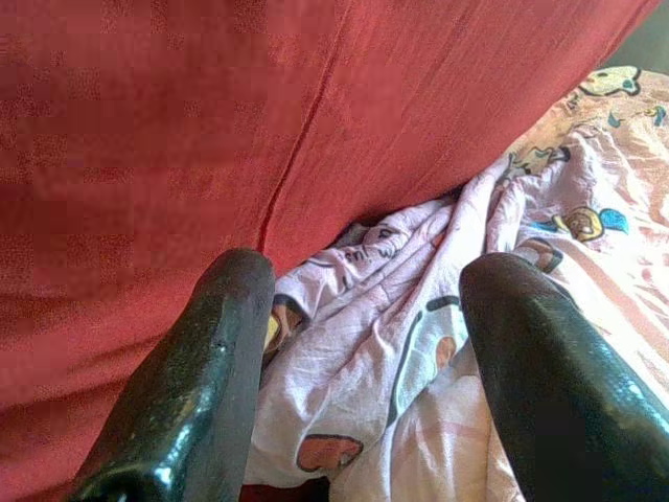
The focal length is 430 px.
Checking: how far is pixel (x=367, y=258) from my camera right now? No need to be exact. About 42cm.
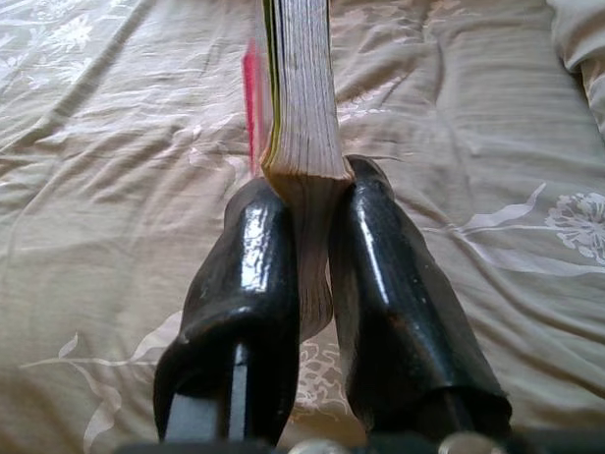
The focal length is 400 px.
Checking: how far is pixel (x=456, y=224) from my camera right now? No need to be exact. About 31cm.
